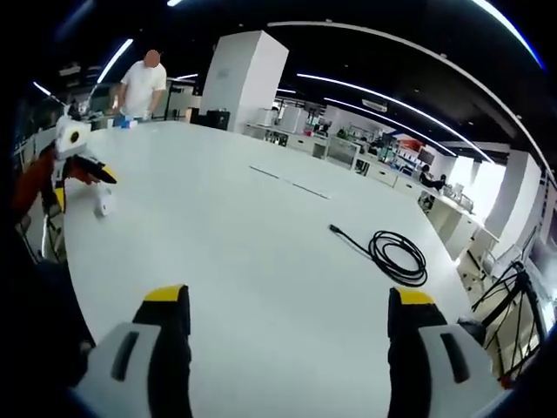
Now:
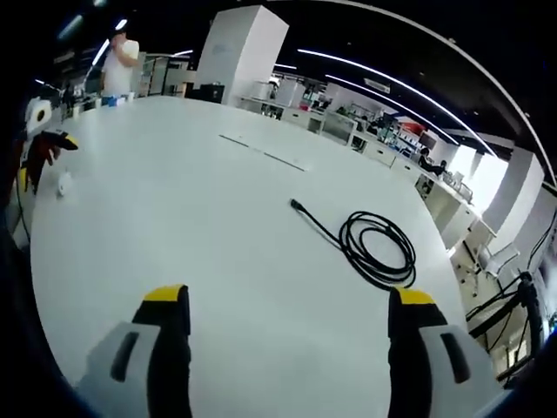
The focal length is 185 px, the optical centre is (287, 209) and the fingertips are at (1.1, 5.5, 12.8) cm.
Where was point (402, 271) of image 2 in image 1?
[416, 272]
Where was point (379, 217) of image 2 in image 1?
[394, 234]
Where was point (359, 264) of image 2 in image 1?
[387, 269]
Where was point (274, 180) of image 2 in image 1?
[310, 209]
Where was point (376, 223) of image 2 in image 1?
[392, 239]
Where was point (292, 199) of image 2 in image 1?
[331, 225]
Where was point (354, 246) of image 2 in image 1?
[380, 257]
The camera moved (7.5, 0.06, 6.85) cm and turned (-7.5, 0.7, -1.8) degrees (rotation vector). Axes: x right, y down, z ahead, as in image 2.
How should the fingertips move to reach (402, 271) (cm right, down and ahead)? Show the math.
Same point in image 1: (416, 272)
Lens distortion: too large to triangulate
Depth by eye ≈ 23.2 cm
Right of the camera ≈ 17.7 cm
Down from the camera ≈ 9.5 cm
Offset = (right, down, depth) − fingertips = (17.7, 9.5, 23.2) − (1.1, 5.5, 12.8) = (16.6, 4.0, 10.4) cm
Would closing now pinch that exact spot? no
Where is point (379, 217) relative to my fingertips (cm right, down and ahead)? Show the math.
Same point in image 1: (394, 234)
Lens distortion: too large to triangulate
Depth by eye ≈ 32.8 cm
Right of the camera ≈ 18.0 cm
Down from the camera ≈ 1.5 cm
Offset = (right, down, depth) − fingertips = (18.0, 1.5, 32.8) − (1.1, 5.5, 12.8) = (16.9, -4.0, 20.0) cm
Would closing now pinch that exact spot? no
